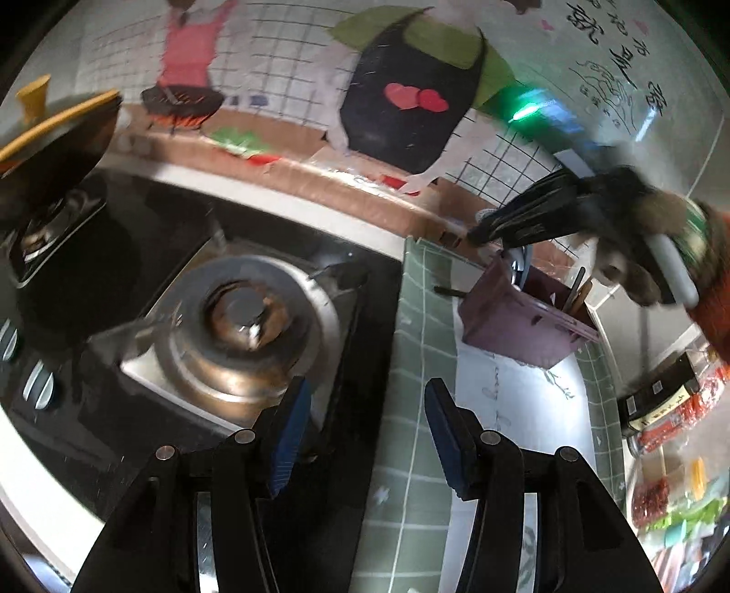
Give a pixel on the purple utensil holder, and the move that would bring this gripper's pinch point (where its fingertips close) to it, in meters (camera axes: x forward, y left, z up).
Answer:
[515, 319], offset (0.166, -0.175, 0.022)

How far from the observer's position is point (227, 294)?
225mm

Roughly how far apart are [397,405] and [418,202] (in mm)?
309

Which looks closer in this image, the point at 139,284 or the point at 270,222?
the point at 139,284

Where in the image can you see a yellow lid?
[62,117]

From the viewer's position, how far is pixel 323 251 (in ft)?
1.158

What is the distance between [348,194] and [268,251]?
0.171 meters

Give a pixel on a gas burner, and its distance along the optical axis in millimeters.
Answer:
(241, 319), 216 millimeters

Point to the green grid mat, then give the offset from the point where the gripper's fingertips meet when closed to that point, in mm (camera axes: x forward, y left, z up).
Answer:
(415, 346), offset (169, -53, -6)

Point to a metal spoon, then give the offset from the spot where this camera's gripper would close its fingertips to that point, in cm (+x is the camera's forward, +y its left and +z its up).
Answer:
[520,269], offset (19.2, -20.0, 8.5)

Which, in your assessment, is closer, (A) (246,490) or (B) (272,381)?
(A) (246,490)

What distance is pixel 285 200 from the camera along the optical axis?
406mm

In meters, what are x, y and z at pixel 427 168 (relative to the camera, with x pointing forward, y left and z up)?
(0.370, -0.090, 0.206)

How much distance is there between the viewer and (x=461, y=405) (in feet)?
0.927

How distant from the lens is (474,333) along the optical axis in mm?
327

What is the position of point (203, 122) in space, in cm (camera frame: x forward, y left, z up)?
(34.2, 28.0, 31.9)

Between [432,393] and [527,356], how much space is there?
0.314 metres

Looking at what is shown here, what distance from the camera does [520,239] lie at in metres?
0.177

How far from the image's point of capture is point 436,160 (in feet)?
1.178

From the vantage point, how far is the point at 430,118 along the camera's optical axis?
315 mm

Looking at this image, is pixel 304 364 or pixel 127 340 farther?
pixel 304 364

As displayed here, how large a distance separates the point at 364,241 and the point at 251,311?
0.226 meters
